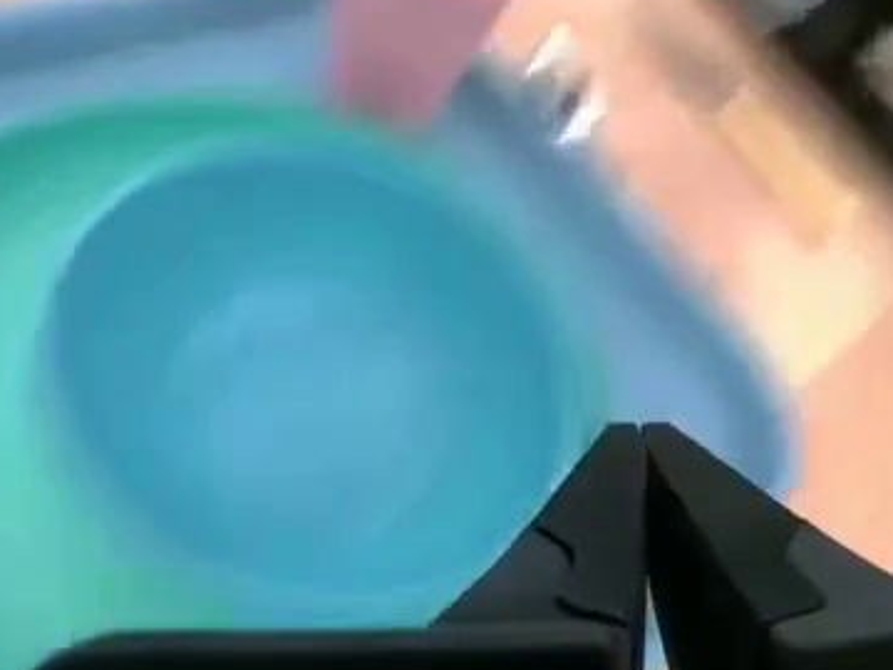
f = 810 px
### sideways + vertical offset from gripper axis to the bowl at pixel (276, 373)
left: 10.5 centimetres / down: 5.8 centimetres

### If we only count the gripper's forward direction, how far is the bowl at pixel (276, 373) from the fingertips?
15.0 centimetres

